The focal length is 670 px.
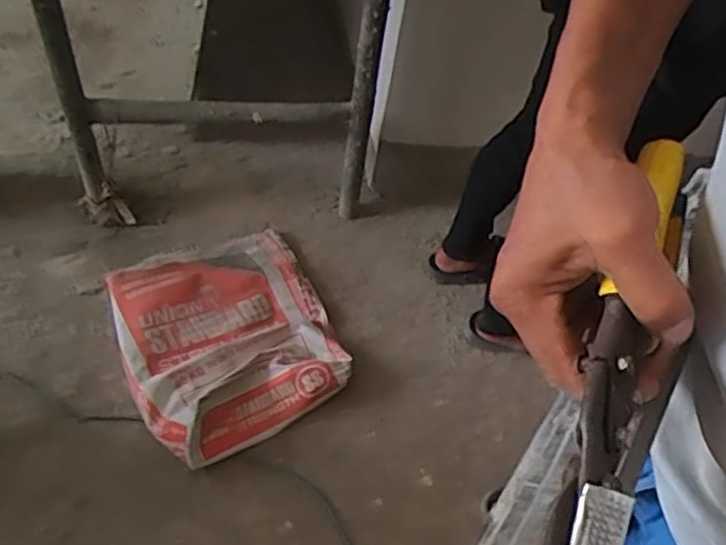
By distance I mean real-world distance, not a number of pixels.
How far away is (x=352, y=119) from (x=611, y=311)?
125.6 cm

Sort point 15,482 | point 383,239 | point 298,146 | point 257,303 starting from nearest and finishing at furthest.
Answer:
point 15,482
point 257,303
point 383,239
point 298,146

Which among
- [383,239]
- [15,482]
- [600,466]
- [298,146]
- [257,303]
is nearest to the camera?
[600,466]

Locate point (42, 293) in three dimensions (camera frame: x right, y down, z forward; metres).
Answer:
(-0.706, 0.047, 1.488)

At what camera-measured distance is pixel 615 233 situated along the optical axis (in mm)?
291

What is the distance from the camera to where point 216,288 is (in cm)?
151.2

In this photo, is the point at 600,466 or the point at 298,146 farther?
the point at 298,146

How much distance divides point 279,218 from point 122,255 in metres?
0.39

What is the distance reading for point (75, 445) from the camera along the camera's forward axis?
1287 millimetres

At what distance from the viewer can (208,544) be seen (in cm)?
122.0

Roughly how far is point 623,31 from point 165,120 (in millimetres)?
1229

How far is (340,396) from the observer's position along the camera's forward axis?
1411mm

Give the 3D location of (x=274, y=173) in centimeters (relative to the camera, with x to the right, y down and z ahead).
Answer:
(-23.7, -26.8, 181.7)

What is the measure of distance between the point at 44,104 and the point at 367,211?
3.017 feet

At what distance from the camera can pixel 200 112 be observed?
1.42 meters

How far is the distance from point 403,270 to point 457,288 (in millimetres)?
139

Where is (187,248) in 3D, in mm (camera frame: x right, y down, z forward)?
(-412, -56, 1579)

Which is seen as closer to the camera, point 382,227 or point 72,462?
point 72,462

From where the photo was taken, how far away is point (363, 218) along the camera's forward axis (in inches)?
68.65

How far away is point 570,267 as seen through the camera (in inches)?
12.34

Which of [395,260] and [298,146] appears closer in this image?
[395,260]

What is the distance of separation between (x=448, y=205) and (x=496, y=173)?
0.34 metres

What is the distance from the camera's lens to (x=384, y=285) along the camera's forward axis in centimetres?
160.8
